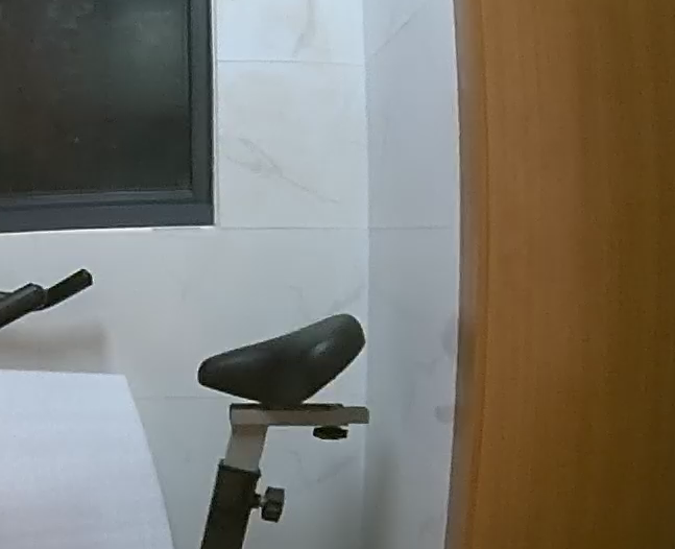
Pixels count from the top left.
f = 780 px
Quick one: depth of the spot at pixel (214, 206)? 55 in
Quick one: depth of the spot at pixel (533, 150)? 32 in
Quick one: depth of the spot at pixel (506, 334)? 33 in
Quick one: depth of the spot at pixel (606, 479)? 34 in
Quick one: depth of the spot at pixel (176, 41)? 59 in
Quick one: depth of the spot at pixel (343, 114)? 55 in
